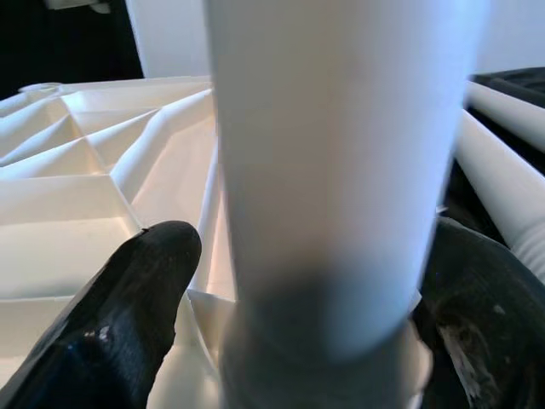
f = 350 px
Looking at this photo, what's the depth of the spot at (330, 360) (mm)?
74
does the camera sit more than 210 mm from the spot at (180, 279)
No.
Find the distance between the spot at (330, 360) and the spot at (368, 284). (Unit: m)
0.020
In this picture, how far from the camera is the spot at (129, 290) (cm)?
6.4
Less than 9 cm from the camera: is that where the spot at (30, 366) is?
Yes.
